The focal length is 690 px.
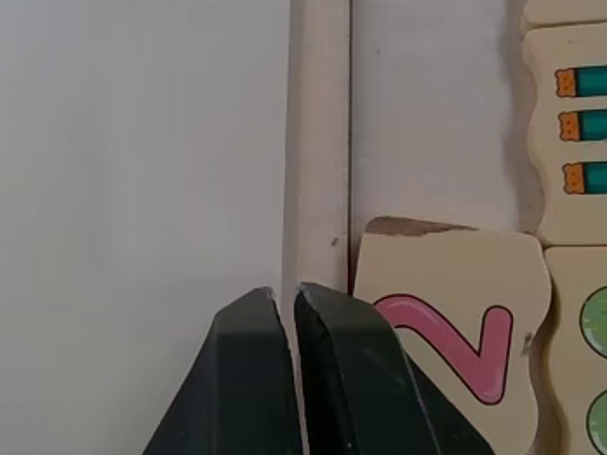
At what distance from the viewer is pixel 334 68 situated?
120mm

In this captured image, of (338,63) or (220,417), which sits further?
(338,63)

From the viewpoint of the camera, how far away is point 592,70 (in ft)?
0.36

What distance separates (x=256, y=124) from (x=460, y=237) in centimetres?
3.9

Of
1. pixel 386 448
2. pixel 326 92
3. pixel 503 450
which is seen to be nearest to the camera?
pixel 386 448

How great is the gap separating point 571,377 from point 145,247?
2.72 inches

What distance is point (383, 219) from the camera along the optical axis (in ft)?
0.37

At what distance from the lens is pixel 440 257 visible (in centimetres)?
10.8

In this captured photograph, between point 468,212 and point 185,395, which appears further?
point 468,212

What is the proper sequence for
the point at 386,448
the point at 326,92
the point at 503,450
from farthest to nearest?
the point at 326,92, the point at 503,450, the point at 386,448

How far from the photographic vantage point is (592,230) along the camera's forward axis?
4.12 inches

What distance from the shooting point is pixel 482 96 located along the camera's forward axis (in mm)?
114

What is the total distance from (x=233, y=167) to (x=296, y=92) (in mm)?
17

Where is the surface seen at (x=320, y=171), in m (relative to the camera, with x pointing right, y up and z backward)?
(0.003, 0.009, -0.116)

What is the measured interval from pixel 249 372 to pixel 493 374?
4.4 cm

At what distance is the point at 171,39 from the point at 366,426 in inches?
3.44

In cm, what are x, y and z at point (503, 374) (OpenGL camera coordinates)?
(2.8, -2.1, -10.2)

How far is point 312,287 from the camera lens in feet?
0.32

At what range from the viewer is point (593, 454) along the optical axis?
9.7 cm

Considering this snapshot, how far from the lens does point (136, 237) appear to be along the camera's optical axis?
11.8 centimetres

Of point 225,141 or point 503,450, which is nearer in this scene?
point 503,450

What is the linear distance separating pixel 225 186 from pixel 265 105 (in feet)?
0.05

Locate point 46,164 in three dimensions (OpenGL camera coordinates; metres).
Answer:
(-0.048, 0.012, -0.124)
